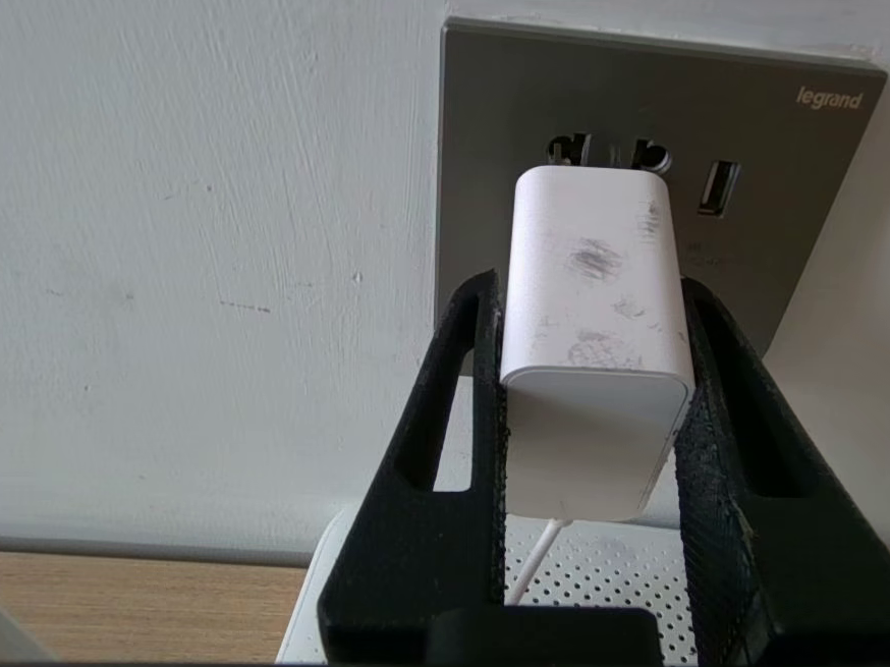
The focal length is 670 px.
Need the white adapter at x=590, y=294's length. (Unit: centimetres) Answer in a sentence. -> The object referred to as the white adapter at x=590, y=294 is roughly 6.6 cm long.
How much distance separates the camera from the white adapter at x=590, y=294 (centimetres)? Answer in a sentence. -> In this image, the depth of the white adapter at x=590, y=294 is roughly 10.3 cm.
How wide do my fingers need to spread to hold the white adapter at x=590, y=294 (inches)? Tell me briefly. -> In reality, the white adapter at x=590, y=294 is 1.1 in wide.
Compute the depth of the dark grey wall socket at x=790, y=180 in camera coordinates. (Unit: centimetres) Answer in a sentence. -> The dark grey wall socket at x=790, y=180 is at a depth of 13.8 cm.
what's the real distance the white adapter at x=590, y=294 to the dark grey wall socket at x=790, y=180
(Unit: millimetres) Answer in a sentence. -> In the real scene, the white adapter at x=590, y=294 and the dark grey wall socket at x=790, y=180 are separated by 62 mm, point to point.
